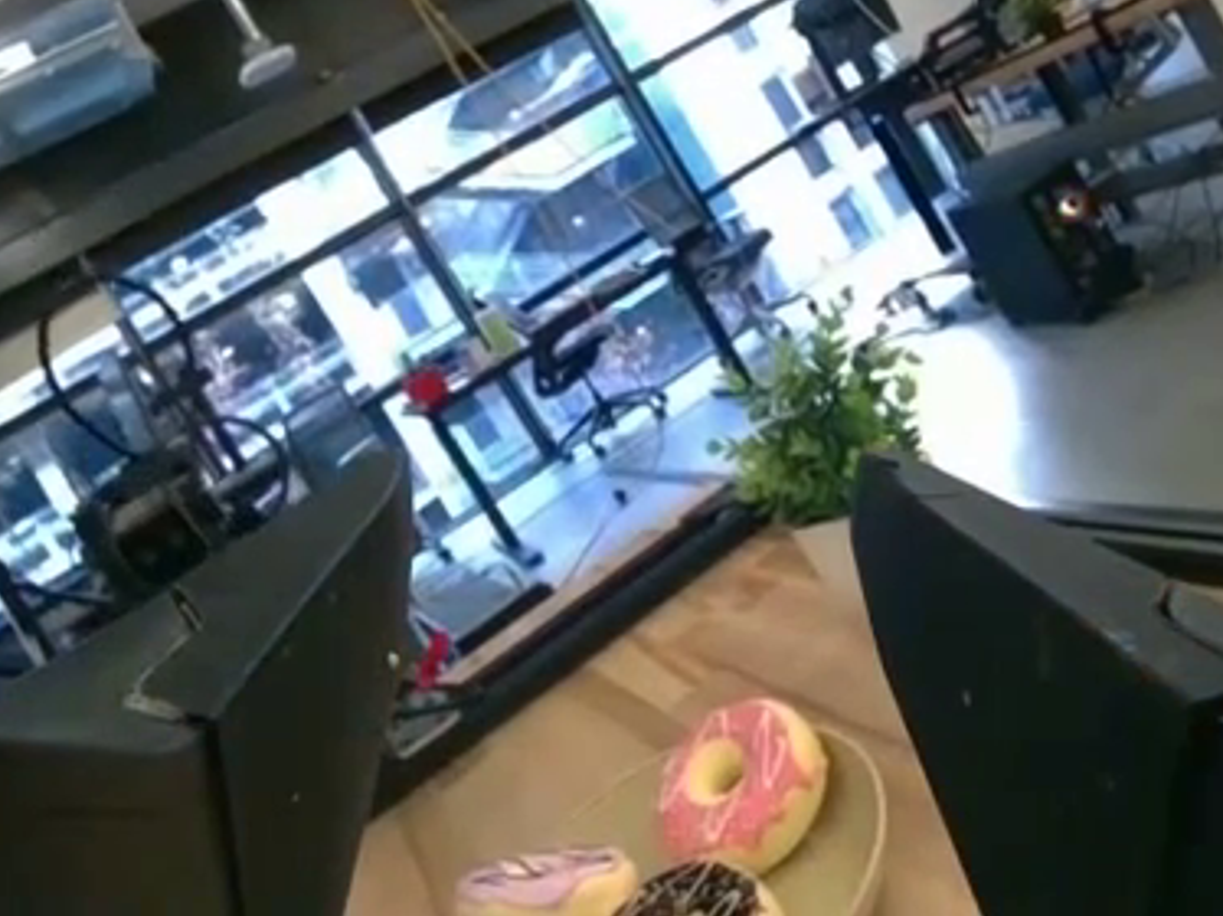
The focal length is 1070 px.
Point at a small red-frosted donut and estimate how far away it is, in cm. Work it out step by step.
Pixel: (743, 776)
Edges: (731, 861), (757, 700)
Apparent span = √((757 - 731)² + (861 - 700)²) = 163 px
True span ≈ 7.0 cm
Depth = focal length · true span / apparent span = 1070 · 7.0 / 163 = 46.0 cm
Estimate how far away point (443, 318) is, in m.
4.47
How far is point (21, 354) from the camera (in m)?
3.94
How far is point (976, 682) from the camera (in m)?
0.08
